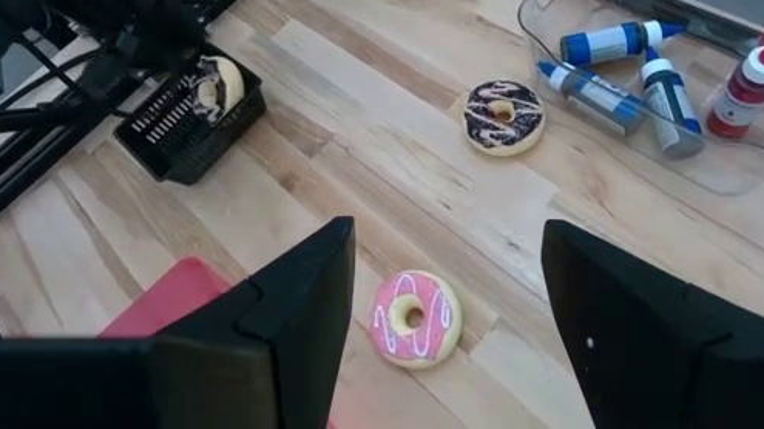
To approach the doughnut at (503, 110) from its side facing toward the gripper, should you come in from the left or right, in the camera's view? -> left
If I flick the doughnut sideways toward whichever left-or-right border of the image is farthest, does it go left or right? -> left
